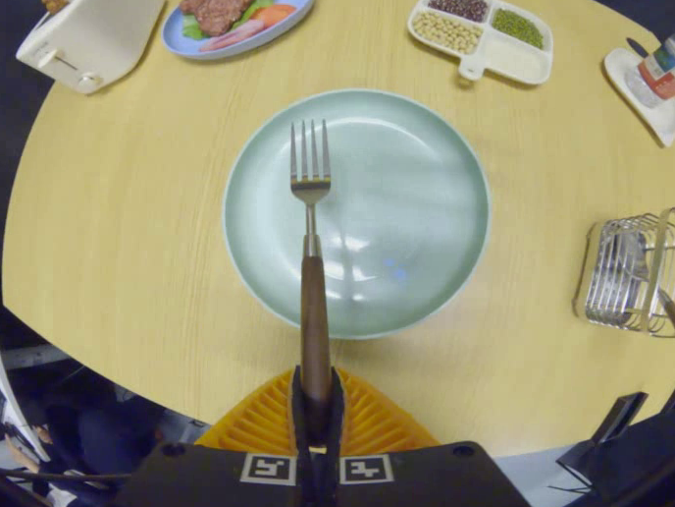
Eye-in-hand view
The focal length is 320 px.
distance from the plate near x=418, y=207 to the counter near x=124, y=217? 289 mm
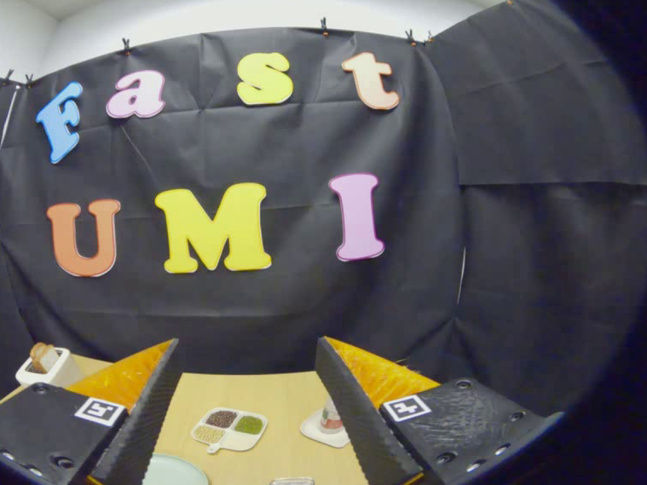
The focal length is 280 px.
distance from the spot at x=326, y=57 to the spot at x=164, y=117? 734 mm
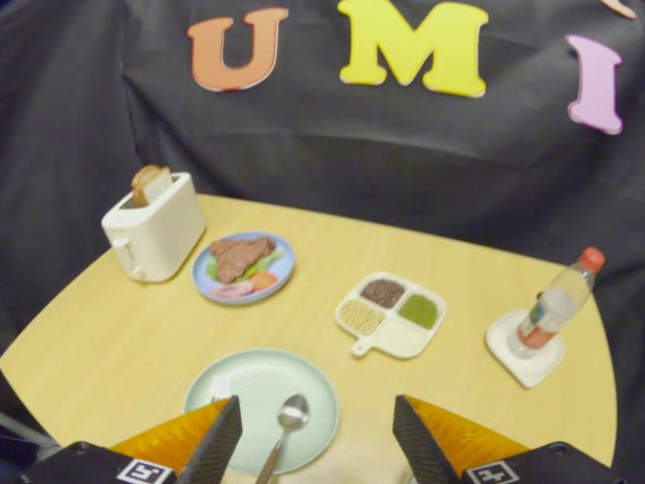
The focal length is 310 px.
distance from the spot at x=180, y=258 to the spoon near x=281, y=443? 449 mm
